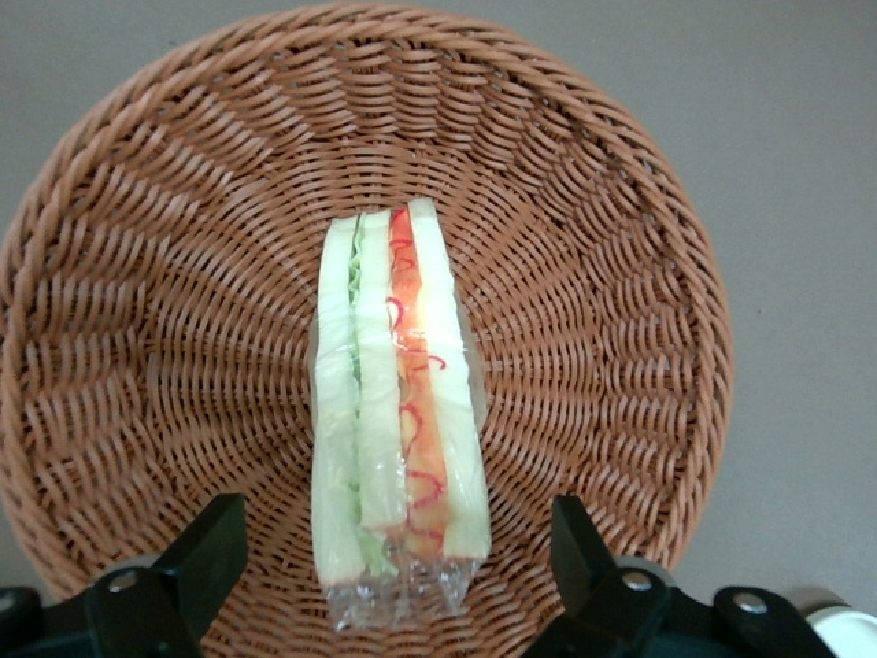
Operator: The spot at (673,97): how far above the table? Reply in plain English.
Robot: It's 0.000 metres up.
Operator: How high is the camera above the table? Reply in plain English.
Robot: It's 0.265 metres up.
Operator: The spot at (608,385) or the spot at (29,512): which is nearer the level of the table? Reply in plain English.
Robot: The spot at (608,385) is lower.
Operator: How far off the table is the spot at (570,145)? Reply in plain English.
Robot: Its height is 0.047 metres.
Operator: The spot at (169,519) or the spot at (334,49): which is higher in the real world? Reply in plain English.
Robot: It's the spot at (334,49).
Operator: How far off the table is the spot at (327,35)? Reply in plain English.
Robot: It's 0.057 metres up.
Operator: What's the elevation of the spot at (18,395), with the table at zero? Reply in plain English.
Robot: It's 0.053 metres up.
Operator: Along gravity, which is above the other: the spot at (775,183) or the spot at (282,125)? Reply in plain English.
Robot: The spot at (282,125) is higher.
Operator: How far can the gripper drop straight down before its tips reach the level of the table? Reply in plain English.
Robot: The tips are 0.105 metres up.
